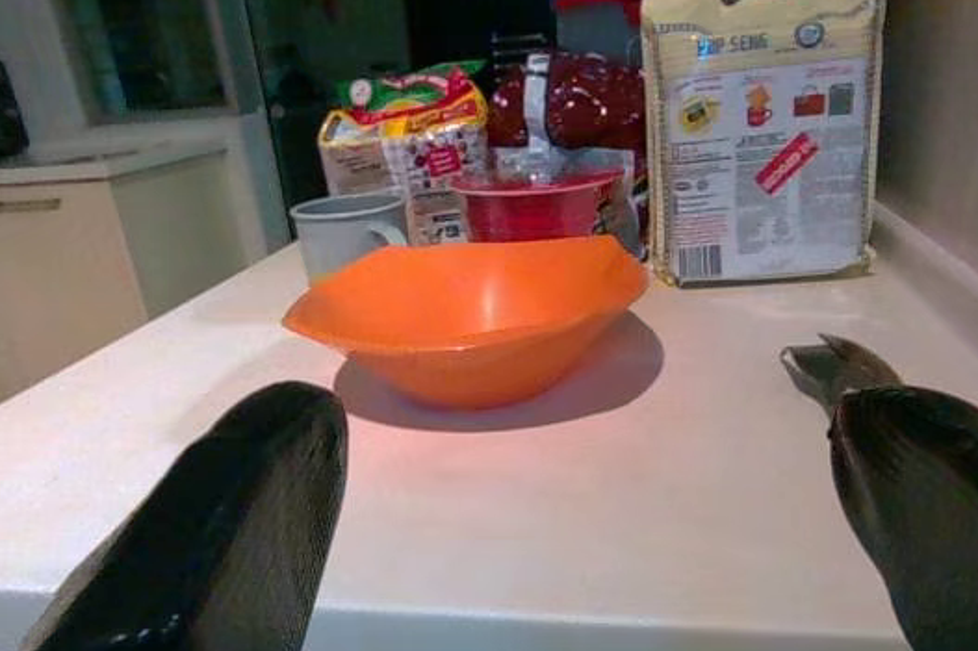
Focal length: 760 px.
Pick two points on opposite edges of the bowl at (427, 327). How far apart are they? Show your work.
Actual size ≈ 14.9 cm
Edge pixels: (298, 335), (622, 316)
Apparent size = √((622 − 298)² + (335 − 316)²) = 325 px
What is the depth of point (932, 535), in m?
0.080
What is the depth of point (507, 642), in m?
0.240
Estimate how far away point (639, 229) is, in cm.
60.5
